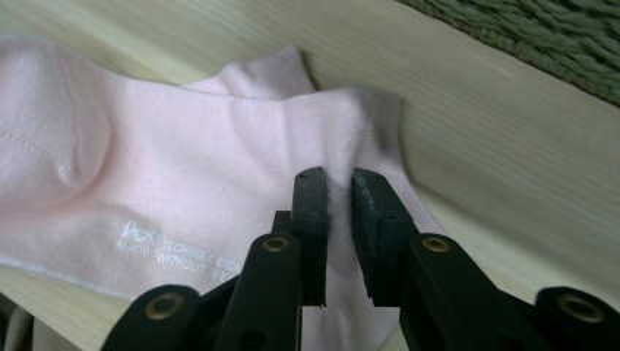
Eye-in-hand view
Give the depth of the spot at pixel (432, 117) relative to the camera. approximately 118 mm
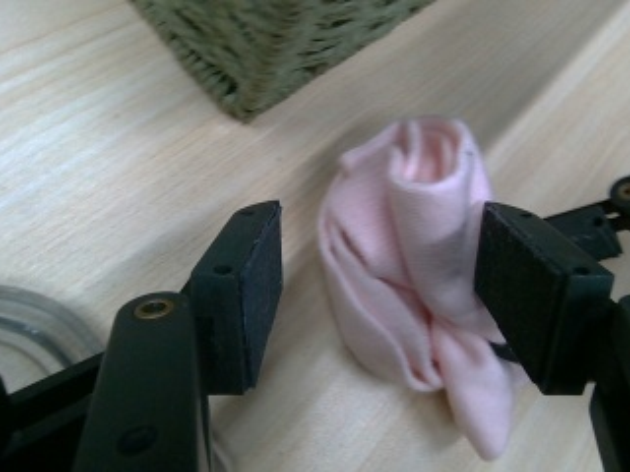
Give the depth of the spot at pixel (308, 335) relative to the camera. approximately 127 mm
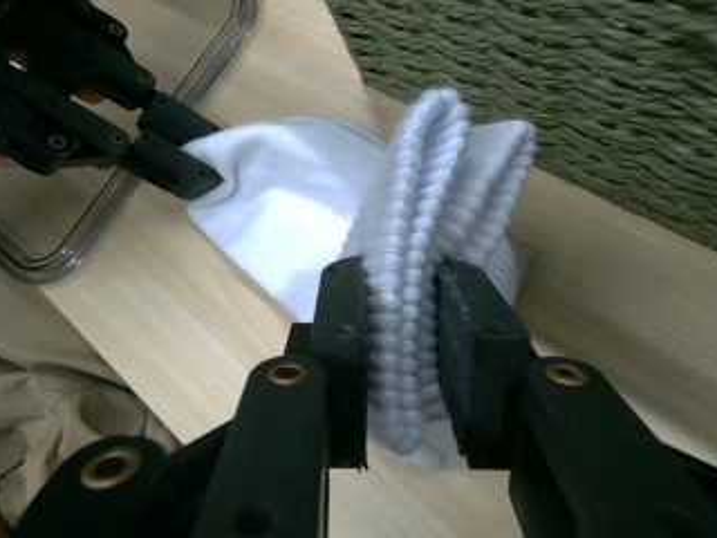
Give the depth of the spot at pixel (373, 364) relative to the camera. approximately 93 mm
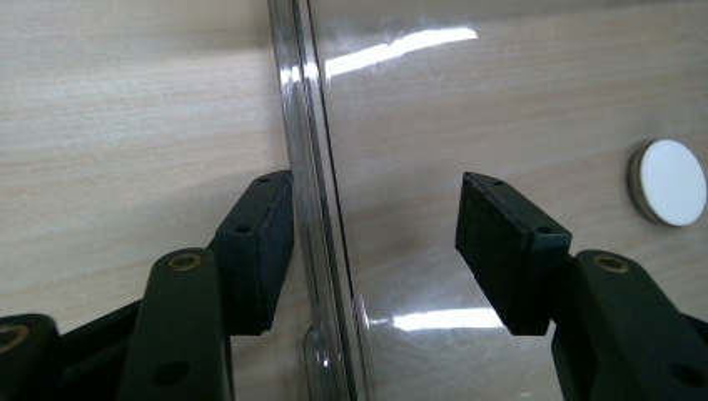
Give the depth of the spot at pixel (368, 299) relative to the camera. approximately 130 mm
